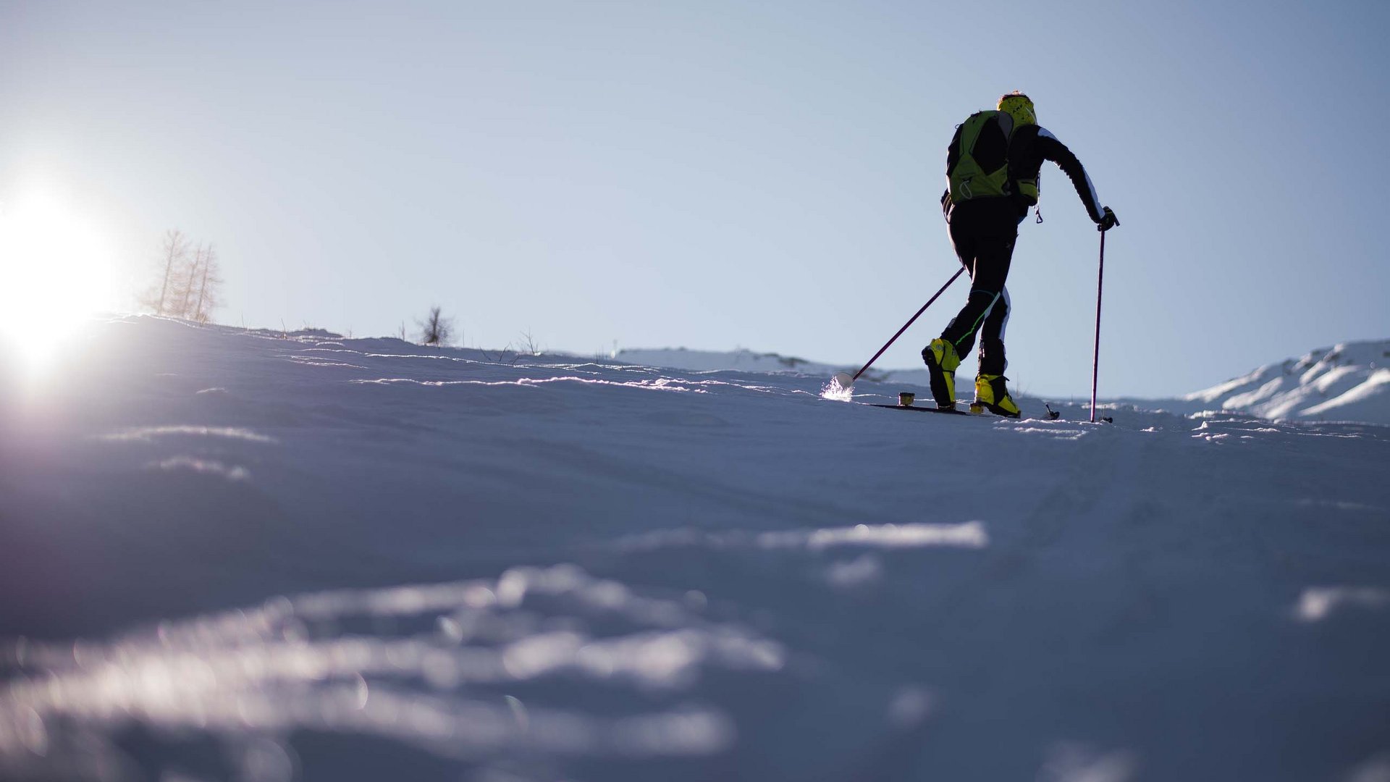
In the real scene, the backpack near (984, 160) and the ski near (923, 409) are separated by 1.4 m, point to point.
